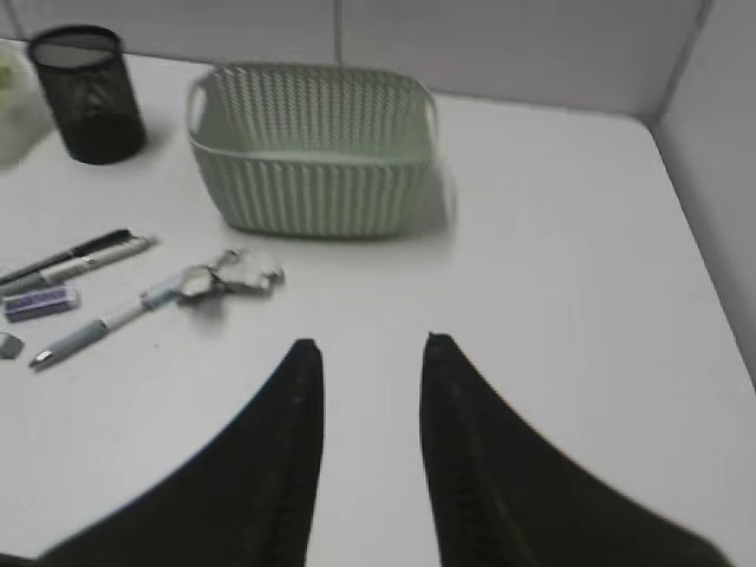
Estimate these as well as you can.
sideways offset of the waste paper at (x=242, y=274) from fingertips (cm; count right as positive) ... -10
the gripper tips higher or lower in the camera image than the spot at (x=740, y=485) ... higher
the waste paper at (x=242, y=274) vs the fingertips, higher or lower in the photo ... higher
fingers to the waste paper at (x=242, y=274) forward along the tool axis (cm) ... 32
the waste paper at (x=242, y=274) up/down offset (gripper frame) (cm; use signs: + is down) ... 13
